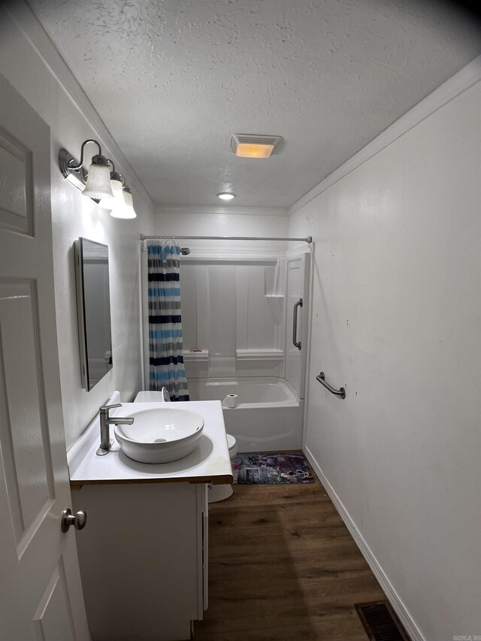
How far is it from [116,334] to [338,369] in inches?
58.6

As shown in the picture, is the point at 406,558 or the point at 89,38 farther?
the point at 406,558

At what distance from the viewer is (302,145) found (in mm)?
1780

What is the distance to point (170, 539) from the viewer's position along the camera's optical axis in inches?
51.6

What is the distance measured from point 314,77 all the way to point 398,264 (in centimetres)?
86

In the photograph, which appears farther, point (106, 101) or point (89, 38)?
point (106, 101)

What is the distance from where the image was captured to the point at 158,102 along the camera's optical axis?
1.36 m

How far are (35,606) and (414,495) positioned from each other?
1.41m

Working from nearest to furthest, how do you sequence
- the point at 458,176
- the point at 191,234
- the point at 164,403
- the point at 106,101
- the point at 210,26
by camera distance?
the point at 210,26, the point at 458,176, the point at 106,101, the point at 164,403, the point at 191,234

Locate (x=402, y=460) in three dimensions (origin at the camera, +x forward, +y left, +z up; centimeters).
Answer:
(147, -76, -66)

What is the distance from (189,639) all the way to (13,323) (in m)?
1.59

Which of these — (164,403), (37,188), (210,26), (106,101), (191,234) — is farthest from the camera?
(191,234)

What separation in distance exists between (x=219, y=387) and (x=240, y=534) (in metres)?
1.63

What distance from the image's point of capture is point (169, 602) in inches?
53.1

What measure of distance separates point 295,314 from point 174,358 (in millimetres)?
1164

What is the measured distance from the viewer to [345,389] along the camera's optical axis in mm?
2045

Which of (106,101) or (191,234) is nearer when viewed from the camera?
(106,101)

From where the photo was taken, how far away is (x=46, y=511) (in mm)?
809

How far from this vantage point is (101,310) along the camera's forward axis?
1.60 meters

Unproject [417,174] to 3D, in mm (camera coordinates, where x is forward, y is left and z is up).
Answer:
(1355, -768, 633)

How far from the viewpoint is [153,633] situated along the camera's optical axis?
4.48 ft

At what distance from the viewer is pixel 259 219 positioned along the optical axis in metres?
3.45

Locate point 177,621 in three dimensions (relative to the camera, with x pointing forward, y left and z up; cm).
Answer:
(136, 27, -132)
